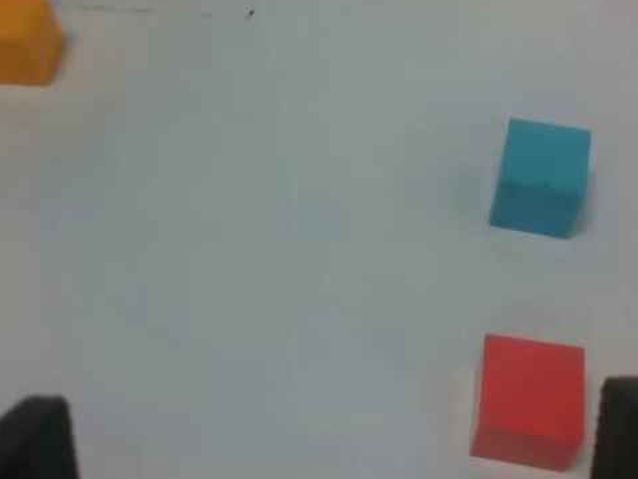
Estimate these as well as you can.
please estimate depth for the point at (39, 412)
about 108 millimetres
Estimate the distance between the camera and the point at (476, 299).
about 394 millimetres
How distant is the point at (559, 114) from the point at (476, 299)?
about 133 millimetres
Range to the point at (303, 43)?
about 500 millimetres
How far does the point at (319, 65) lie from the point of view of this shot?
about 489 millimetres
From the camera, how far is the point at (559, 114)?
about 461 millimetres
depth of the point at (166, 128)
about 462 millimetres
